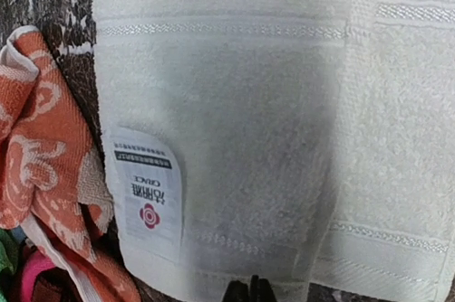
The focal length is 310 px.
If we cropped this photo down to only its right half, would the part of the large cream-white towel seen at [301, 50] still be in it?
=> yes
If x were measured leftward from the right edge, which of the orange towel seen at [37, 180] and the image centre would have the higher x, the centre or the object?
=> the object
